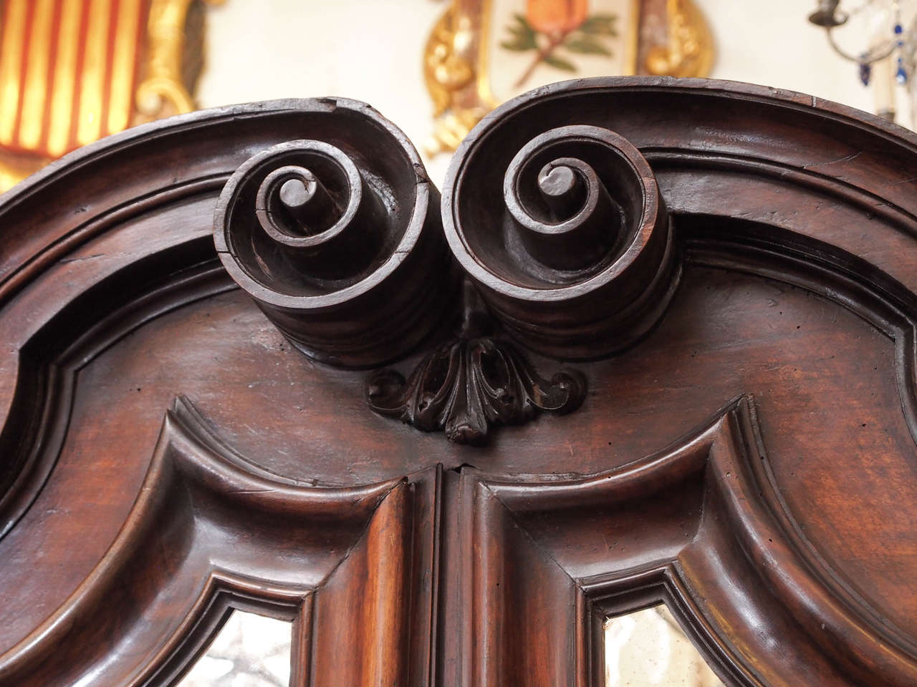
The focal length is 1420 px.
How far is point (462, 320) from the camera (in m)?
0.989
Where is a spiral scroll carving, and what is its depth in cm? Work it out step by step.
Position in the image: (338, 237)
Endpoints: (314, 101), (386, 360)
Span in pixels = √((386 - 314)² + (360 - 101)²) = 269 px
Actual span ≈ 18.0 cm
Distance = focal length × actual span / span in pixels = 1420 × 18.0 / 269 = 95.0 cm
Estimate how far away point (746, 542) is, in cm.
88.0
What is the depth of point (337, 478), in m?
0.979
